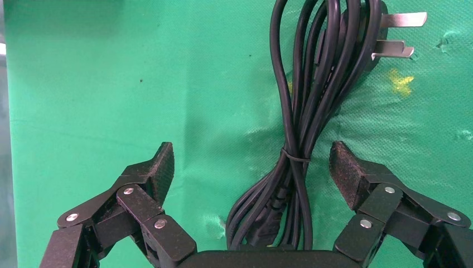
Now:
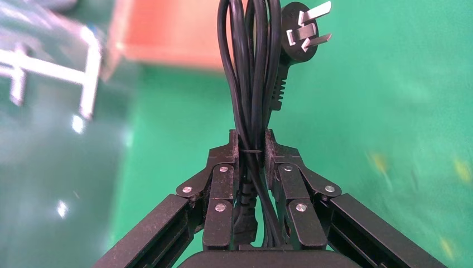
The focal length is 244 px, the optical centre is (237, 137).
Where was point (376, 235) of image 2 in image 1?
on the gripper
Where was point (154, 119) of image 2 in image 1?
[21, 47]
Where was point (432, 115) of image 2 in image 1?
out of view
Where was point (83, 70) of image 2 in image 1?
out of view
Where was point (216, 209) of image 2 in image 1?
on the gripper
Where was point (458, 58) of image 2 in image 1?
out of view
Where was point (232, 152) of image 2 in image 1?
on the gripper
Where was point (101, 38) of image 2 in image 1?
out of view
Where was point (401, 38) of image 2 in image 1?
out of view
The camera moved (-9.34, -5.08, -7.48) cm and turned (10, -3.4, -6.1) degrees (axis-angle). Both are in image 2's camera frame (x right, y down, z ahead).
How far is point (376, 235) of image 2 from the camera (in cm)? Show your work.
Same point in image 1: it moves with the camera, so can't triangulate
Depth ≈ 8.1 cm
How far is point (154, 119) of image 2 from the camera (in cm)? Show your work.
Same point in image 1: (21, 47)
Lens distortion: small
With the camera's turn undone = (21, 47) rotated by (-10, 3.4, 6.1) degrees = (63, 77)
Parallax in x = 63 − 154 = -91 px
Pixels from centre = 63 − 237 = -174 px
Depth = (focal length × move right − pixels from centre × move ahead) / parallax = (244 × (-9.34) − (-174) × (-7.48)) / (-91) = (-2278.96 − 1301.52) / (-91) = -3580.48 / (-91) = 39.3 cm
